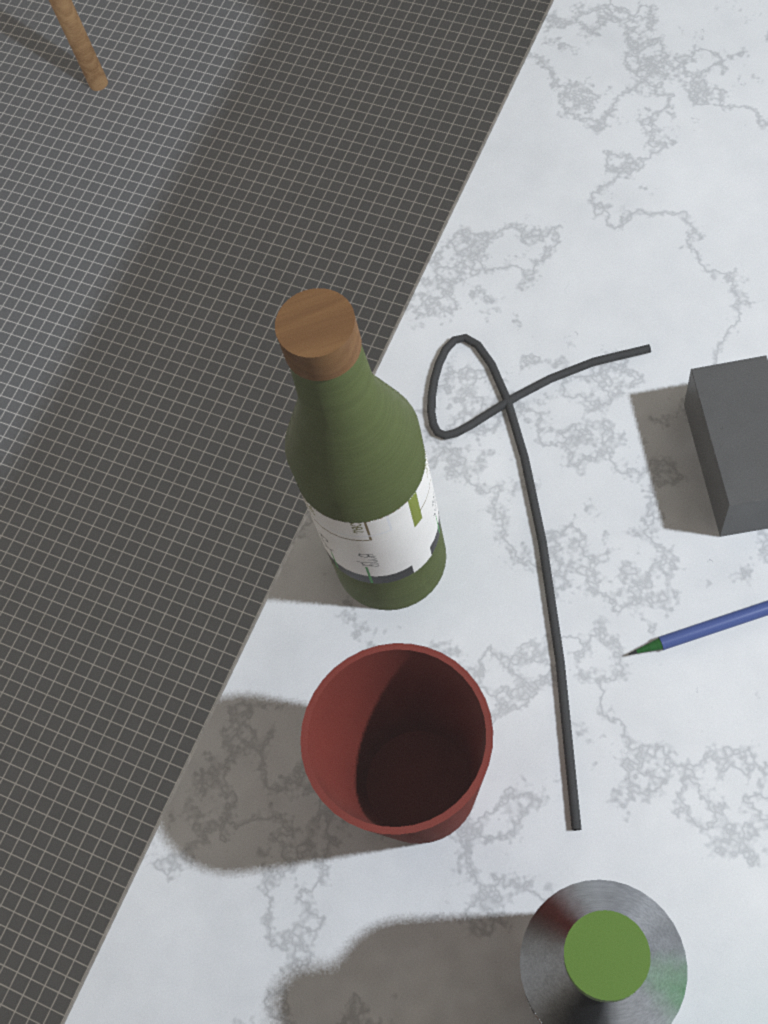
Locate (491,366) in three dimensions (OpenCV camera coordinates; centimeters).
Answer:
(6.1, -8.2, 70.4)

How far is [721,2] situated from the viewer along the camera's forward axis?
0.80m

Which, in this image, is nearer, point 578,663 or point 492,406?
point 578,663

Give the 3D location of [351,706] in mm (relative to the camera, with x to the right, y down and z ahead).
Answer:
(-15, 89, 572)

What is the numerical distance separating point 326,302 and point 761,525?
29.4cm

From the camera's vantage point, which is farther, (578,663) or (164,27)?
(164,27)

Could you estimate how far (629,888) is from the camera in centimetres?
48.6

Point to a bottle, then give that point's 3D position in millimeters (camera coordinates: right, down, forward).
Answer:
(602, 958), at (76, 156, 437)

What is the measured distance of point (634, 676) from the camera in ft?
2.05

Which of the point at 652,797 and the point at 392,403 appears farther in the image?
the point at 652,797

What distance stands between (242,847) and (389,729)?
93 millimetres

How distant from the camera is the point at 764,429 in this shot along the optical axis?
62.9 centimetres

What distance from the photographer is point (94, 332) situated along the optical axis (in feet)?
5.37

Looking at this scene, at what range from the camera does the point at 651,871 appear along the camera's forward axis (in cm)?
58.7

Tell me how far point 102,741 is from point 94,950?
0.733 feet

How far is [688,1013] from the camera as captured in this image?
22.04 inches

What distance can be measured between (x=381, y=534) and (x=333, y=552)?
44 millimetres

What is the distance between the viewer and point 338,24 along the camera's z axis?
5.923 ft
